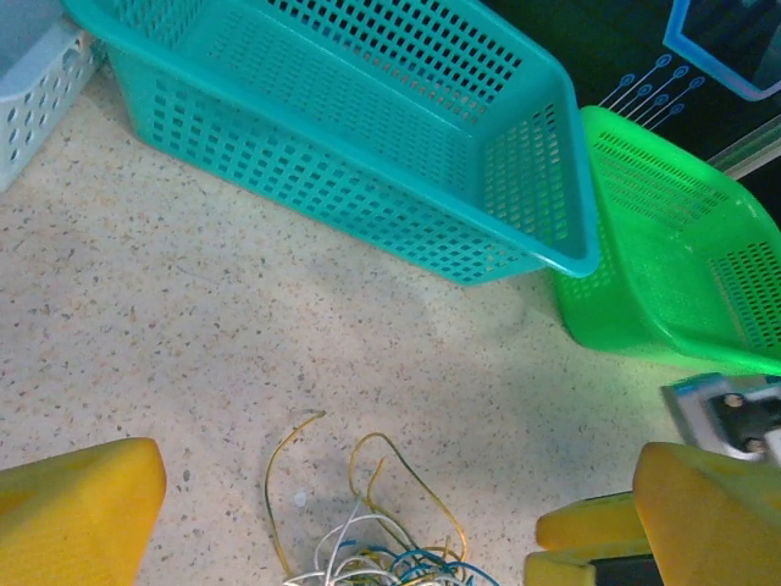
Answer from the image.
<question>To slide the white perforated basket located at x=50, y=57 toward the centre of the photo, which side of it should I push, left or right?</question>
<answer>left</answer>
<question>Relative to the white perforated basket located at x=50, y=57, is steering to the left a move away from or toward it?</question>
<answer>toward</answer>
